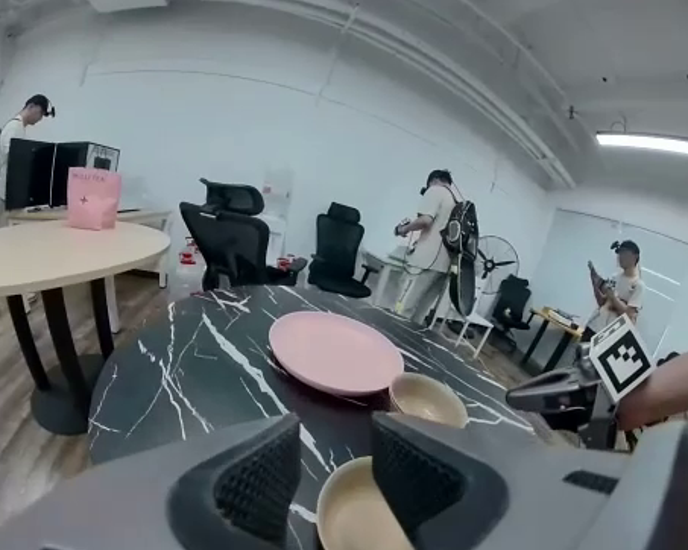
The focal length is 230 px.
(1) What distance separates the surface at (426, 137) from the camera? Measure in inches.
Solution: 93.3 inches.
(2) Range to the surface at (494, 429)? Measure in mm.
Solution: 308 millimeters from the camera.
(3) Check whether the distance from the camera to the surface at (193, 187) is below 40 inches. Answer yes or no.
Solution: No
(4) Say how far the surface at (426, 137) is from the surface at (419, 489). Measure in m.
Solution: Just about 2.969 meters.
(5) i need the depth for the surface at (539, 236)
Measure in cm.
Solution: I'd estimate 333.0 centimeters.
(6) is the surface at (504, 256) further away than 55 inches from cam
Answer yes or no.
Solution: Yes
